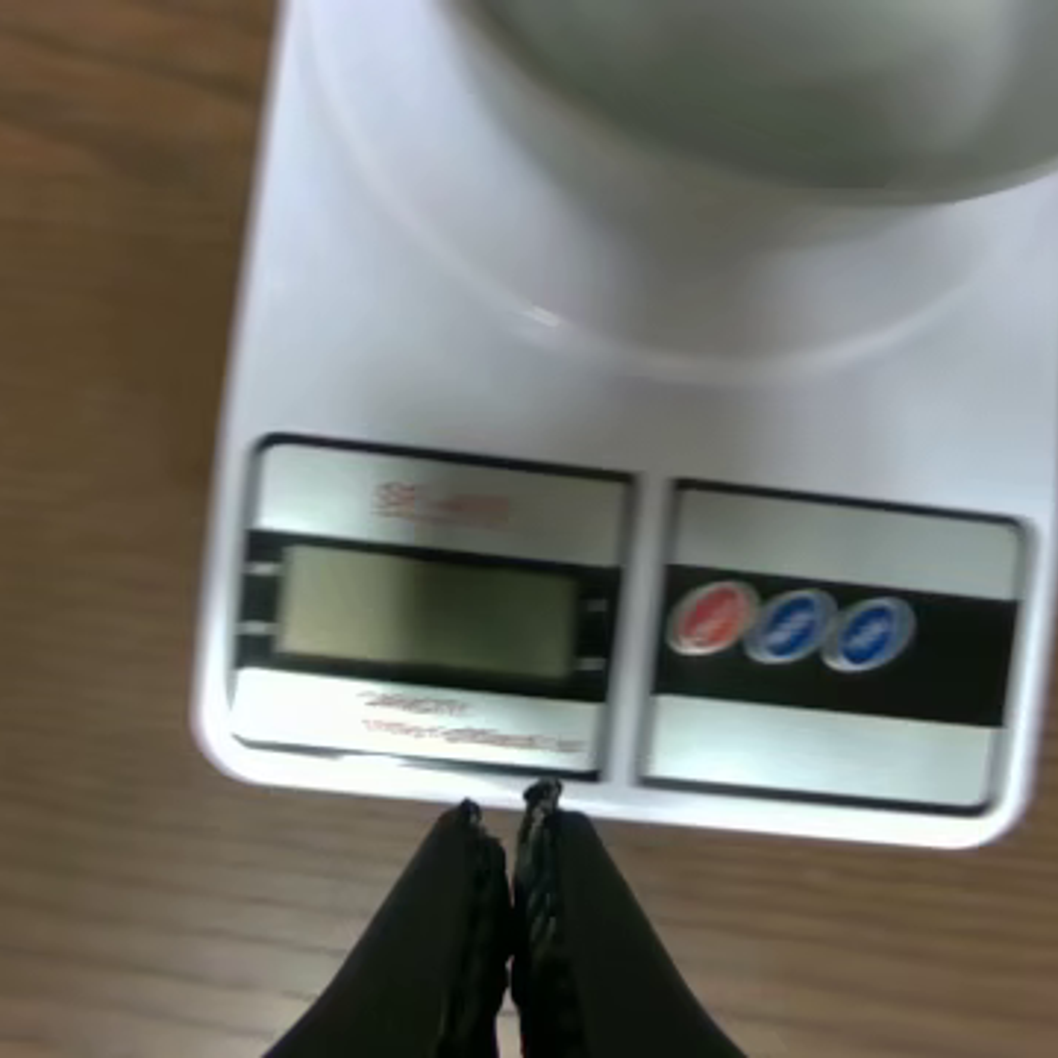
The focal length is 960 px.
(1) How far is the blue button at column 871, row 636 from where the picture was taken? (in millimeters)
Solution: 172 mm
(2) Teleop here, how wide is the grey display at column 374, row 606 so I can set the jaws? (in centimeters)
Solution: 1.8 cm
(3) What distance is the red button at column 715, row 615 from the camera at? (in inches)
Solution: 6.7 in
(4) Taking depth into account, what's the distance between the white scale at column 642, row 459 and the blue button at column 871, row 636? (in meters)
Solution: 0.052 m
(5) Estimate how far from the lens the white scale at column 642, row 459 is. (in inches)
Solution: 6.7 in
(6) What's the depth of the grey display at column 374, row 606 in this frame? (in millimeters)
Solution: 167 mm
